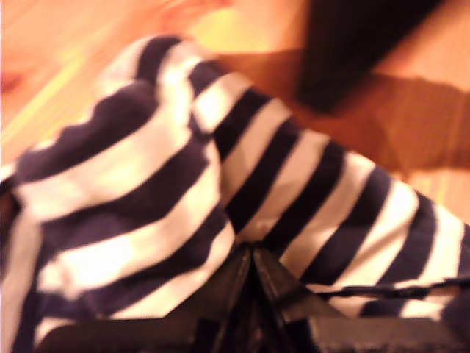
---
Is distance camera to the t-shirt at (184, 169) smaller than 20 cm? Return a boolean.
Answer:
true
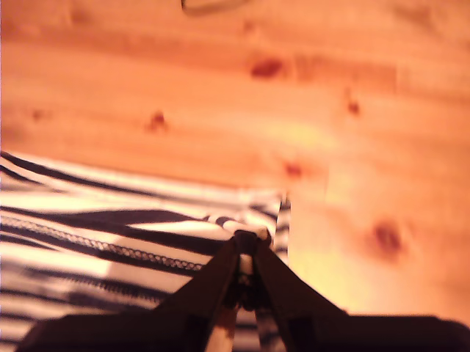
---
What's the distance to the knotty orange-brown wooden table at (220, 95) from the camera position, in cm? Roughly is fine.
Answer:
about 39 cm
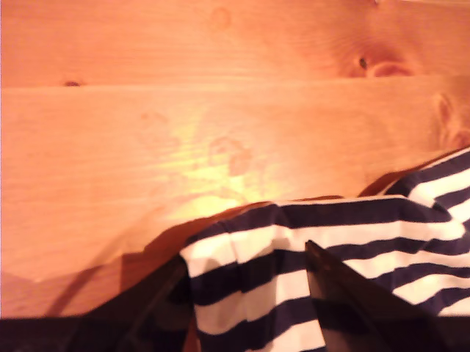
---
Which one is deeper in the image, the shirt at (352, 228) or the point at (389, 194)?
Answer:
the point at (389, 194)
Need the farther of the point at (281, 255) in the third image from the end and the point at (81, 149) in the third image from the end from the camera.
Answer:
the point at (281, 255) in the third image from the end
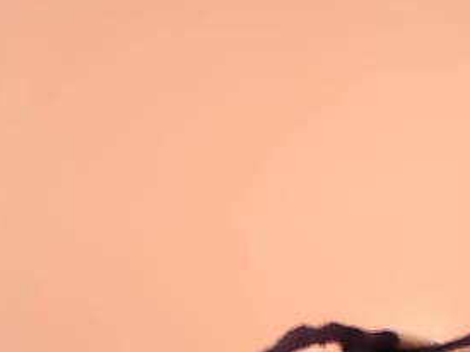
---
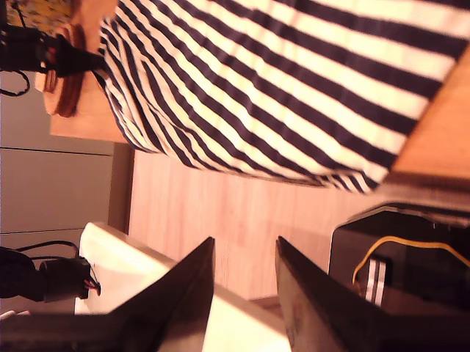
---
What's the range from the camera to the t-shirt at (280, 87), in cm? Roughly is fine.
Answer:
about 26 cm
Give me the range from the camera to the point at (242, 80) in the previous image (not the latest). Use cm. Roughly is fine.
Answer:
about 94 cm
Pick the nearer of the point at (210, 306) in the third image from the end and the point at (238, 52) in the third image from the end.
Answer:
the point at (210, 306) in the third image from the end
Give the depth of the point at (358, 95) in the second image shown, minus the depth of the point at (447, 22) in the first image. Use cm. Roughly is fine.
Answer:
14 cm
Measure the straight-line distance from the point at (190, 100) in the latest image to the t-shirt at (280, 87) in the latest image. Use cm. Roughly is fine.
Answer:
about 12 cm
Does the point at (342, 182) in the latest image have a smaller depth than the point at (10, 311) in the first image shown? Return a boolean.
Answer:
false
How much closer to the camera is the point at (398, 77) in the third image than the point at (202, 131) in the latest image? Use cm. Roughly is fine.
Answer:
13 cm
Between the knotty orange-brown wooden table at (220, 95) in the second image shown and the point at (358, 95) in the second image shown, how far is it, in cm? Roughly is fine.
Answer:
about 16 cm
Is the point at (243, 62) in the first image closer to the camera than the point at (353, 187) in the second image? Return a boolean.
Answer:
true
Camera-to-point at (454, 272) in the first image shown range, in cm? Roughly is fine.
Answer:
about 15 cm
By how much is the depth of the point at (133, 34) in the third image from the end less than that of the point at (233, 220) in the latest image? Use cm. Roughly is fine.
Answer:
128 cm
